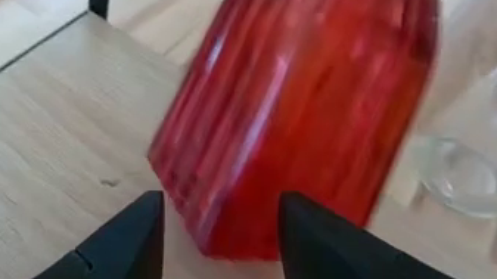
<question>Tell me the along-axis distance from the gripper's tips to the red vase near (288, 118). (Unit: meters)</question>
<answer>0.012 meters</answer>
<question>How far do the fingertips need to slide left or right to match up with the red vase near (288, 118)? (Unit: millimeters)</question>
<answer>15 millimeters to the right</answer>
